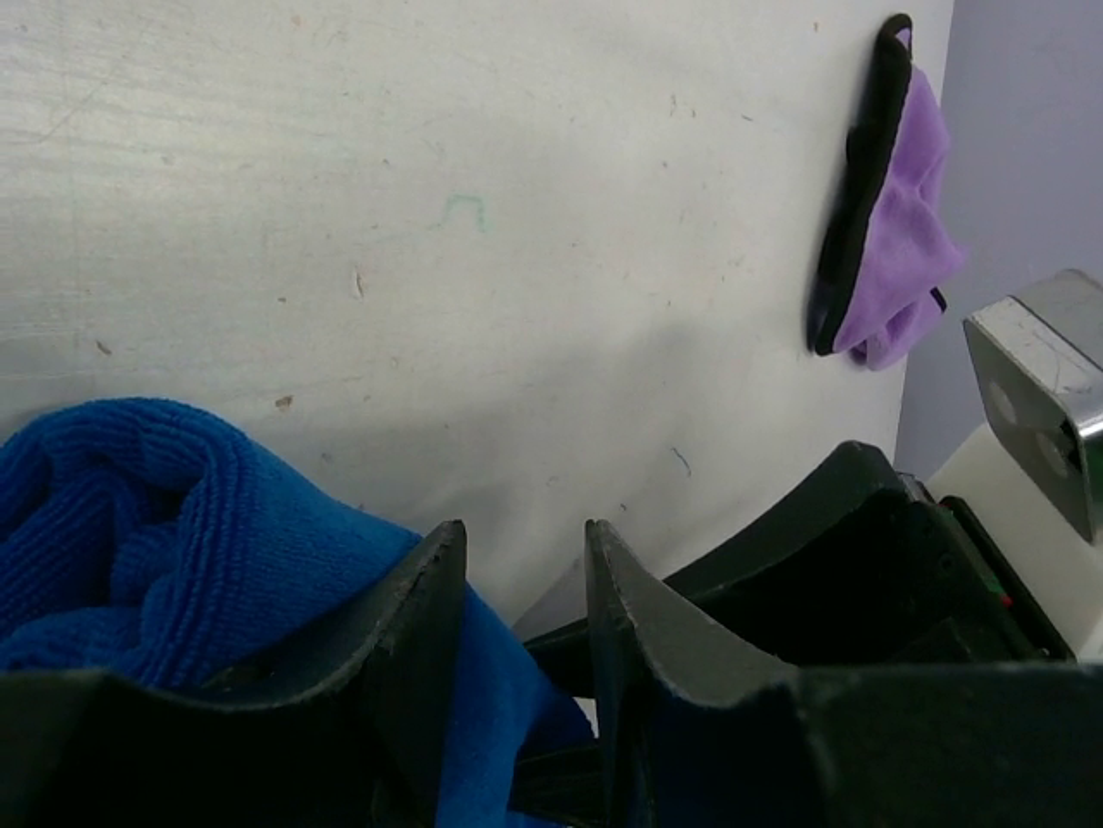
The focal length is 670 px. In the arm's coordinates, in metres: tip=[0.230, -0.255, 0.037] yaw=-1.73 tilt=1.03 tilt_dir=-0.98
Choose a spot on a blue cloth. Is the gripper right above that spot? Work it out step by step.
Blue cloth: at (166, 547)
Spot straight below the gripper: (428, 499)
Error right in the image ~ -0.070 m
Error up in the image ~ 0.017 m (as if seen from straight overhead; perspective puts the point's pixel below the landing spot)
Image right, in the arm's axes = (cos(yaw), sin(yaw)) = (cos(-1.73), sin(-1.73)) = (-0.159, -0.987)
Image up, in the arm's axes = (-sin(yaw), cos(yaw)) = (0.987, -0.159)
Move = error right * image right + error up * image up = -0.070 * (-0.159, -0.987) + 0.017 * (0.987, -0.159) = (0.028, 0.066) m
Goal = tip + move = (0.230, -0.255) + (0.028, 0.066) = (0.258, -0.189) m
Distance to move = sqrt(0.028**2 + 0.066**2) = 0.072 m
Lined up (within 0.02 m)? 0.072 >= 0.02, so no
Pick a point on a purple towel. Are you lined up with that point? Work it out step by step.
Purple towel: at (886, 257)
Spot straight below the gripper: (428, 499)
Error right in the image ~ 0.299 m
Error up in the image ~ 0.064 m
Image right, in the arm's axes = (cos(yaw), sin(yaw)) = (cos(-1.73), sin(-1.73)) = (-0.159, -0.987)
Image up, in the arm's axes = (-sin(yaw), cos(yaw)) = (0.987, -0.159)
Move = error right * image right + error up * image up = 0.299 * (-0.159, -0.987) + 0.064 * (0.987, -0.159) = (0.016, -0.305) m
Goal = tip + move = (0.230, -0.255) + (0.016, -0.305) = (0.246, -0.560) m
Distance to move = sqrt(0.016**2 + (-0.305)**2) = 0.305 m
Lined up (within 0.02 m)? 0.305 >= 0.02, so no
